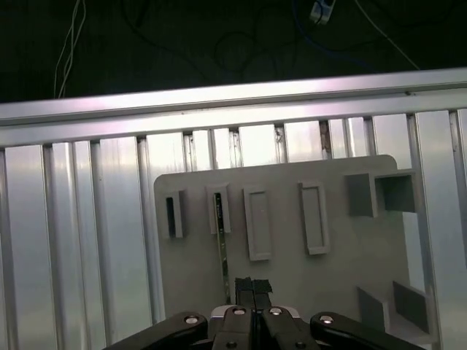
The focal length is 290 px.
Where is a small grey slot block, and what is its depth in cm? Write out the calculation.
Pixel: (257, 213)
Opposite edges: (254, 186), (261, 259)
Span in pixels = sqrt((261 - 254)**2 + (259 - 186)**2) = 73 px
Physical span ~ 5.8 cm
Distance from the camera = focal length * physical span / span in pixels = 290 * 5.8 / 73 = 23.0 cm
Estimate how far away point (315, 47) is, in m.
1.098
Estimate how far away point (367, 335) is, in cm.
9.6
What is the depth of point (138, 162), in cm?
24.8
